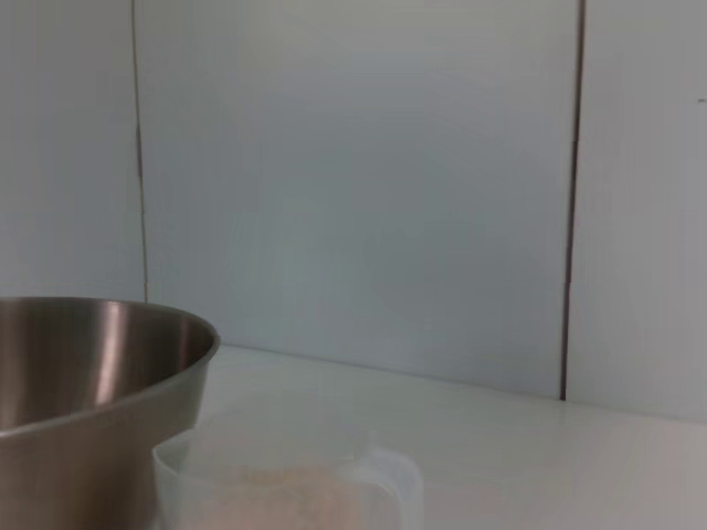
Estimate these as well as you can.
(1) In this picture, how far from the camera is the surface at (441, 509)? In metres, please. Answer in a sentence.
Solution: From where the picture was taken, the surface at (441, 509) is about 0.358 m away.
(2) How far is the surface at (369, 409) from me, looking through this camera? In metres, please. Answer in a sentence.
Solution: The z-distance from the camera to the surface at (369, 409) is 0.486 m.
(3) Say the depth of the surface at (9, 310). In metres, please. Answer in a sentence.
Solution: The camera is separated from the surface at (9, 310) by 0.364 m.
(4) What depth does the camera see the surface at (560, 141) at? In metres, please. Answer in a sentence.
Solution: The range from the camera to the surface at (560, 141) is 0.463 m.
